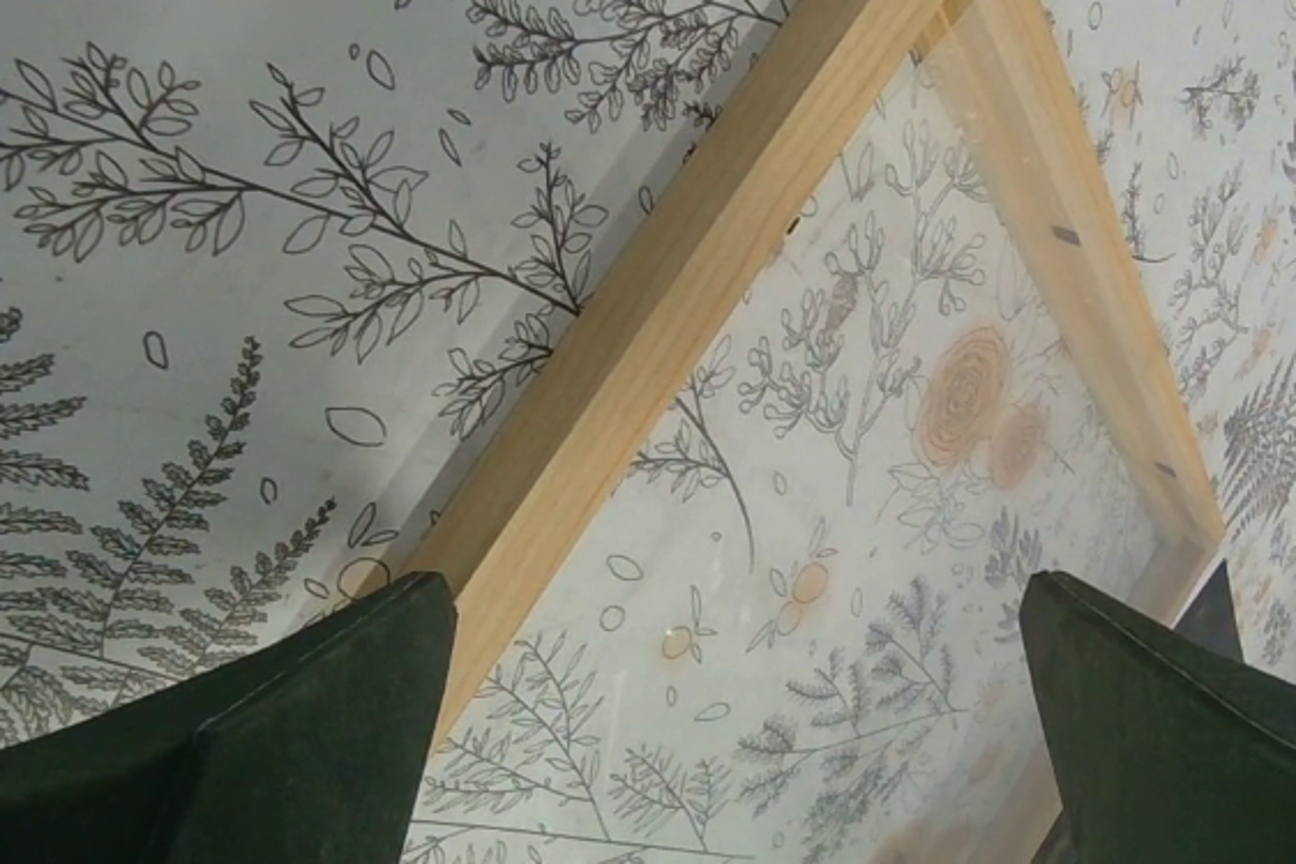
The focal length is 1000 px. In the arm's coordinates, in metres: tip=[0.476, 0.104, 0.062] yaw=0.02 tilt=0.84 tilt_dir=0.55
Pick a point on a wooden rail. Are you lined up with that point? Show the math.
Wooden rail: at (697, 286)
Going straight down, the gripper lands at: (611, 503)
Gap right in the image ≈ 0.022 m
Gap up in the image ≈ 0.034 m
Image right, in the arm's axes = (cos(yaw), sin(yaw)) = (cos(0.02), sin(0.02)) = (1.000, 0.020)
Image up, in the arm's axes = (-sin(yaw), cos(yaw)) = (-0.020, 1.000)
Move = gap right * image right + gap up * image up = 0.022 * (1.000, 0.020) + 0.034 * (-0.020, 1.000) = (0.021, 0.034) m
Target = tip + move = (0.476, 0.104) + (0.021, 0.034) = (0.497, 0.138) m
Distance to move = sqrt(0.021^2 + 0.034^2) = 0.040 m
Lined up (within 0.02 m)? 0.040 >= 0.02, so no
